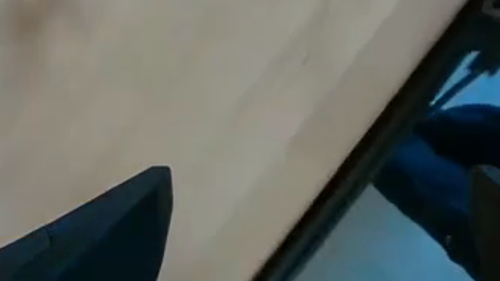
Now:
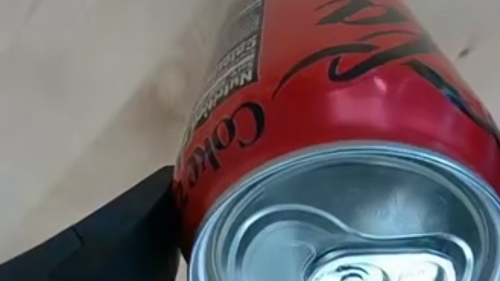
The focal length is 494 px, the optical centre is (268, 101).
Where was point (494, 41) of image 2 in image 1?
out of view
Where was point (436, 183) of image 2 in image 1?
moved
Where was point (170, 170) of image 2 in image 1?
on the gripper
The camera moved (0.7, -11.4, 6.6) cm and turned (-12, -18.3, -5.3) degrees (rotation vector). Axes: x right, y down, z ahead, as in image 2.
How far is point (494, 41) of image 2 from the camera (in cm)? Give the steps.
Same point in image 1: out of view, so can't triangulate
Estimated depth ≈ 19.7 cm
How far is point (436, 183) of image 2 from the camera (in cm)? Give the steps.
Same point in image 1: it moved, so can't triangulate
Estimated depth ≈ 7.2 cm
